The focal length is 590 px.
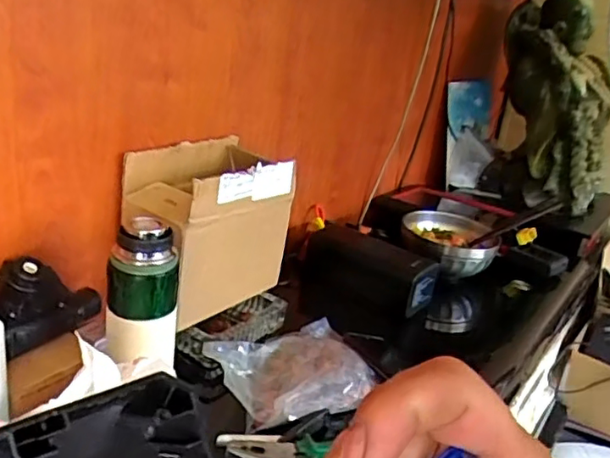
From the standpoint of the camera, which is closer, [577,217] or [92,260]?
[92,260]

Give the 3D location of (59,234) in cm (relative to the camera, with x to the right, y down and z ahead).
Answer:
(-26.2, 0.6, 63.0)

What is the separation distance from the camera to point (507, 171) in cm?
135.4

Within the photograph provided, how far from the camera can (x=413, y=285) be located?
2.727 ft

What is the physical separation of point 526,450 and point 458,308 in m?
0.84

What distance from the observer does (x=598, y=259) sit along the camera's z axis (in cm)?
138.2

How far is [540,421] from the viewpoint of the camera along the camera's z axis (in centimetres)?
121.3

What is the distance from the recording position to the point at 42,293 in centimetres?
55.9

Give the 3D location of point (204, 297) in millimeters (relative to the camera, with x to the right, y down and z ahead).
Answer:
(-119, 81, 697)

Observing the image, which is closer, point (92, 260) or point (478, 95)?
point (92, 260)

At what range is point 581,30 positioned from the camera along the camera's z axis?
119.1 centimetres

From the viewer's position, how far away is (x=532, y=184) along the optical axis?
1256mm

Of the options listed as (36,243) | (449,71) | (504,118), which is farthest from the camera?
(504,118)

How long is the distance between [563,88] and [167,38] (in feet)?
2.68

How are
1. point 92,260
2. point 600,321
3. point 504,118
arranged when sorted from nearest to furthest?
point 92,260 < point 600,321 < point 504,118

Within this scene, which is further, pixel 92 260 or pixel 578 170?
pixel 578 170

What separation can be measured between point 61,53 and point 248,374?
0.38 meters

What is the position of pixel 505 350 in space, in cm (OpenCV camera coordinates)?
(39.8, 24.1, 117.0)

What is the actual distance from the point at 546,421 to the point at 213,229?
92.1cm

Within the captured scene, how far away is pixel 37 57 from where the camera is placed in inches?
21.95

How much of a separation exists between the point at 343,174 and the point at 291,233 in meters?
0.15

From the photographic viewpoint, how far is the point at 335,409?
0.63 metres

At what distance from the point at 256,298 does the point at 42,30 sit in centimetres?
39.8
